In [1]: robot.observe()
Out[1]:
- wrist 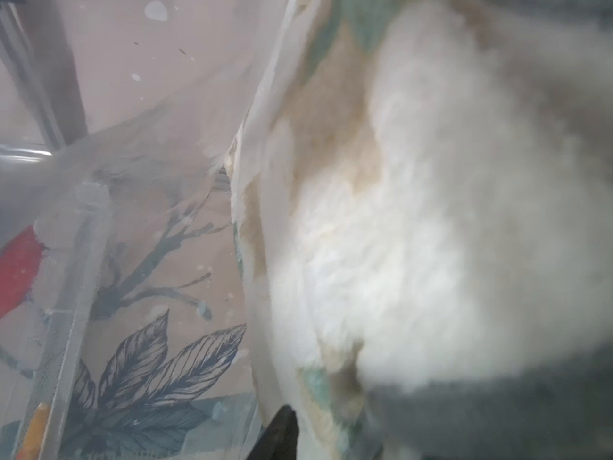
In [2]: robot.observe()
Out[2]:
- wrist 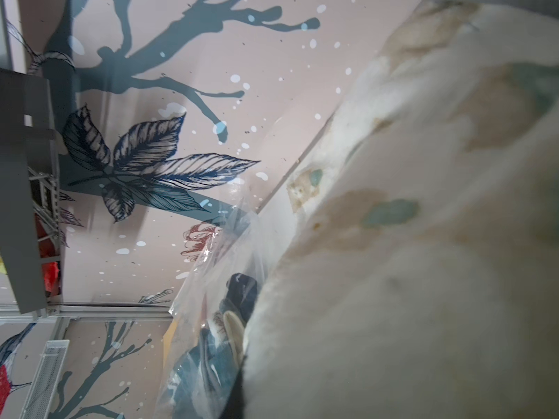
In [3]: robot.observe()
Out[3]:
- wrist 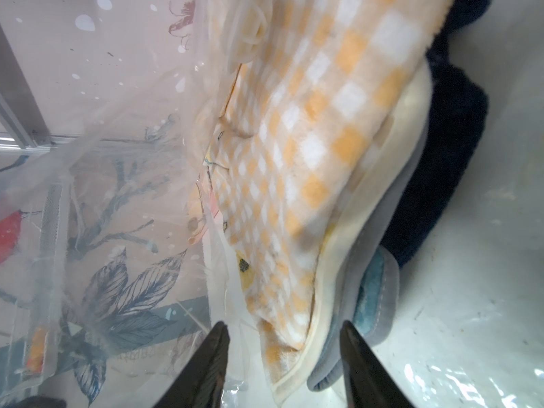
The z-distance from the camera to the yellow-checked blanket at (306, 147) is 0.11m.
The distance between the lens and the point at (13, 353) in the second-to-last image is 0.65m.
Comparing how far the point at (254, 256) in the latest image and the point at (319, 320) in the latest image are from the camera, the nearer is the point at (319, 320) in the latest image.
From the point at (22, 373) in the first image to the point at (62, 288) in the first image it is 0.13m.
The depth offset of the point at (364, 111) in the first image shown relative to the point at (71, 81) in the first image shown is -0.57m.
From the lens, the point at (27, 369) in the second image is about 0.65m away.
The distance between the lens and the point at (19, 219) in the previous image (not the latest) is 0.25m.
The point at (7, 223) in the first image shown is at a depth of 0.70m.
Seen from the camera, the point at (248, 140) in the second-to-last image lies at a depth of 0.45m.
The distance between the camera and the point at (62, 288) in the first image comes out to 0.66m.
